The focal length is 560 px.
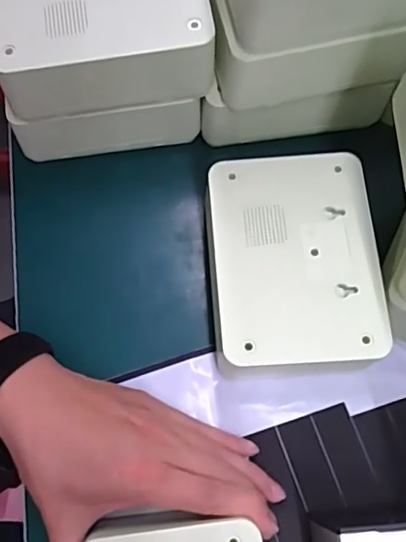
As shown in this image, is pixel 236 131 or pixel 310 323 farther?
pixel 236 131

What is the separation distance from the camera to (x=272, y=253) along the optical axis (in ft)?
1.168

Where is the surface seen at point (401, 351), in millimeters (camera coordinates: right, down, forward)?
(132, 54, 384)

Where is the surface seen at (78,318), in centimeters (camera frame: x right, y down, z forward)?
(-9.1, 3.5, 39.7)

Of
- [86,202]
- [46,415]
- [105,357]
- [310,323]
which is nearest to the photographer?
[46,415]

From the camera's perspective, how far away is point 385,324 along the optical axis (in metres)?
0.348

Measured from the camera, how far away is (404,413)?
37.8 cm

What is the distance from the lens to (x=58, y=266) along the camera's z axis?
1.332ft

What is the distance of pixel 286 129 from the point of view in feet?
1.412

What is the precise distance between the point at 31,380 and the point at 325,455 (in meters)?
0.197

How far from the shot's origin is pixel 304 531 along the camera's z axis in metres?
0.360

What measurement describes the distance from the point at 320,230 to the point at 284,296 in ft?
0.165

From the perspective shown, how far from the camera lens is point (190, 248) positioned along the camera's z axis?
414mm

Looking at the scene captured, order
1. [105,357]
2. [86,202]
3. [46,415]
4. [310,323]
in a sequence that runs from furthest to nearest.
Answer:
[86,202]
[105,357]
[310,323]
[46,415]

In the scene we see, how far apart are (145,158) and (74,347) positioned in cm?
16.0

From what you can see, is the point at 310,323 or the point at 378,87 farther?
the point at 378,87

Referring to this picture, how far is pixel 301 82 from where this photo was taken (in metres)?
0.369

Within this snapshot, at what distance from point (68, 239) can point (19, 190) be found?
55mm

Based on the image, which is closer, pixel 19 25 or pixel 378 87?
pixel 19 25

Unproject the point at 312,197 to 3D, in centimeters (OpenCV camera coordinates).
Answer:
(7.0, -4.8, 37.0)

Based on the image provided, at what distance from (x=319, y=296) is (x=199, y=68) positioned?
0.535 ft

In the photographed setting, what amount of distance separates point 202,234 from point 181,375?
105 millimetres

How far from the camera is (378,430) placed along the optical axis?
1.235 ft
